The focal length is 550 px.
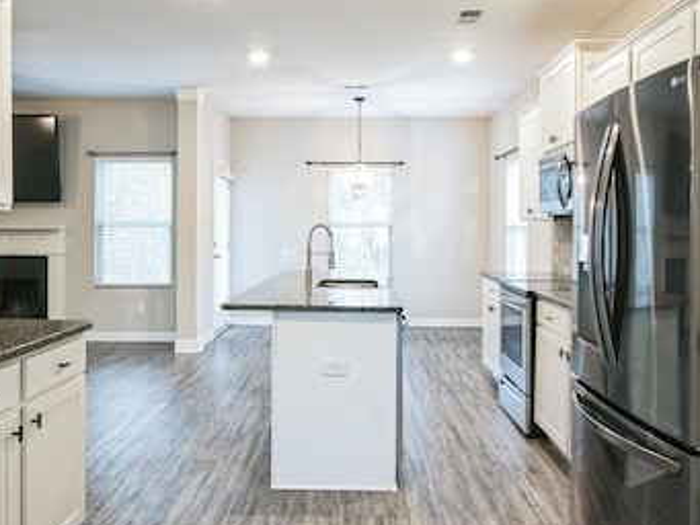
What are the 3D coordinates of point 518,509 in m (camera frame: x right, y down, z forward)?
(0.82, 1.18, 2.74)

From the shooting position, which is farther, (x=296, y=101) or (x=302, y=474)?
(x=296, y=101)

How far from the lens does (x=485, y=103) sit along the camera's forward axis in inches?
254

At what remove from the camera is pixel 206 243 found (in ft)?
20.4

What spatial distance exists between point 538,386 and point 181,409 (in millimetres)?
2559

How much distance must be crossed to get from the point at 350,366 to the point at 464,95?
420 cm

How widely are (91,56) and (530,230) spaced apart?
168 inches

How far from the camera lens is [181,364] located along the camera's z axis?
18.5ft

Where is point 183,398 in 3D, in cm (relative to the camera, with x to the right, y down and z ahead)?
(-129, 105, 452)

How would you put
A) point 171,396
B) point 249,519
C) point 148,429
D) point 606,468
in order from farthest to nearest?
point 171,396, point 148,429, point 249,519, point 606,468

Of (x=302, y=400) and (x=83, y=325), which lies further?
(x=302, y=400)

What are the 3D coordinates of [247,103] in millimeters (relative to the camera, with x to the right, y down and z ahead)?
(-1210, -1923, 6566)

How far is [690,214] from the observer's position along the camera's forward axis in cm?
150

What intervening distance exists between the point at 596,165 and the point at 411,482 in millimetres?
1927

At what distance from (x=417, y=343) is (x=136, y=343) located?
3.25m

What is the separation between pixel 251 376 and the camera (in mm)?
5165

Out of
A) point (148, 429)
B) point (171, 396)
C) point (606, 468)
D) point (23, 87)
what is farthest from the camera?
point (23, 87)

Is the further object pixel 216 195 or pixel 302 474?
pixel 216 195

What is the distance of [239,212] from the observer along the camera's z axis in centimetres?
741

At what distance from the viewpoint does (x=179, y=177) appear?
5868 mm

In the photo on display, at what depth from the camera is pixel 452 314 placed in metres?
7.40

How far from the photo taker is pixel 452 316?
24.3 feet

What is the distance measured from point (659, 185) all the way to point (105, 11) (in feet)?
12.0
